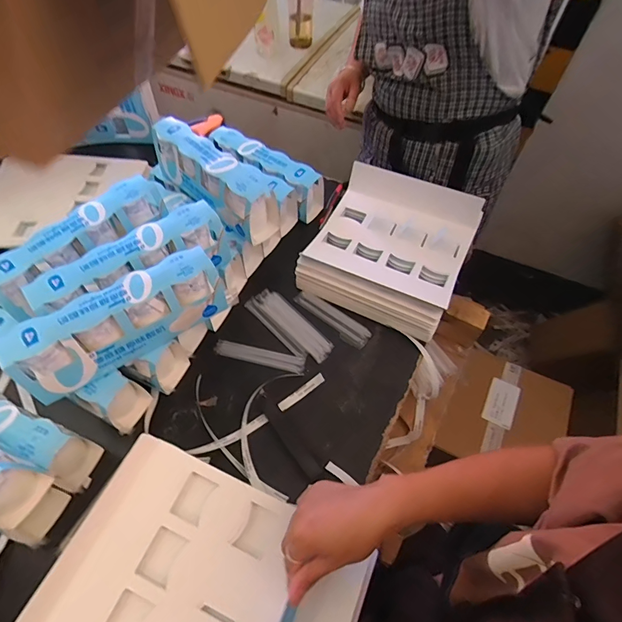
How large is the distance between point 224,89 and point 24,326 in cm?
101.1

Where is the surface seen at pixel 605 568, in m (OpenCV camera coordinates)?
(0.177, 0.155, 0.237)

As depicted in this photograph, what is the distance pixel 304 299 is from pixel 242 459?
0.30m

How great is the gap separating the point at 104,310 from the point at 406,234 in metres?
0.55

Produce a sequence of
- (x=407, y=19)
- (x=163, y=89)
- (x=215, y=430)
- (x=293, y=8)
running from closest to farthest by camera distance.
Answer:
(x=215, y=430)
(x=407, y=19)
(x=293, y=8)
(x=163, y=89)

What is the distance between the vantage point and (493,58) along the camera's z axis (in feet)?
2.17

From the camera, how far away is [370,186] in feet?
2.64

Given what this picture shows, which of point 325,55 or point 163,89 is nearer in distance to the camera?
point 325,55

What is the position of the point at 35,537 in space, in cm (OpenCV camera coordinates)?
(-34.8, 28.6, 49.8)

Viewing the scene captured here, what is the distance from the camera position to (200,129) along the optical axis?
36.52 inches

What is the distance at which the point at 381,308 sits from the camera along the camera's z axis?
69.2 centimetres

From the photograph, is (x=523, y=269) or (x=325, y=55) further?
(x=523, y=269)

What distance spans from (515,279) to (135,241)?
1.42 metres

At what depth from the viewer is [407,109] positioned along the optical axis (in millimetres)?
772

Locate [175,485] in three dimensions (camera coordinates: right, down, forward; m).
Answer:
(-0.163, 0.211, 0.477)

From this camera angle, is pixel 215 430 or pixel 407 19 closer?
pixel 215 430

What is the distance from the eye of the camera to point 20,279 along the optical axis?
20.49 inches

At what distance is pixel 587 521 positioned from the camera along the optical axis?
286 mm

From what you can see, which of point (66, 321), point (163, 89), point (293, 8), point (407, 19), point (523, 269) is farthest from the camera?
point (523, 269)

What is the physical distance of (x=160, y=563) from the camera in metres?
0.44

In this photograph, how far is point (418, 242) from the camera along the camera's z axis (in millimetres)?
769

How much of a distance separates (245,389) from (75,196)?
1.869 feet

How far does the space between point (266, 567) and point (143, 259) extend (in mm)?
417
